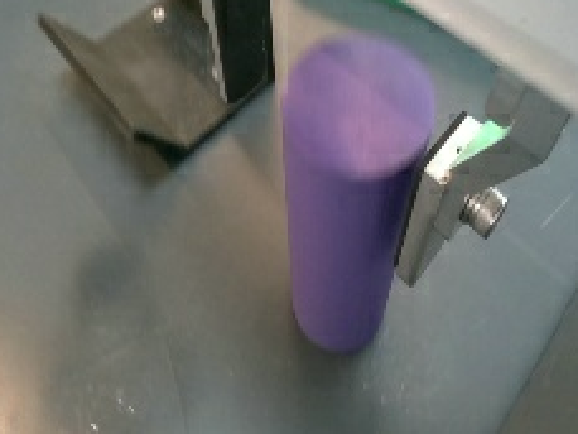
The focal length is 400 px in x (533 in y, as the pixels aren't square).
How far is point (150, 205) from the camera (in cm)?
23.7
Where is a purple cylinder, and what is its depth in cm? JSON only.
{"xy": [359, 109], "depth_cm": 12.3}
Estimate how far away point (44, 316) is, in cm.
20.7
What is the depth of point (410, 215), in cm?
12.8
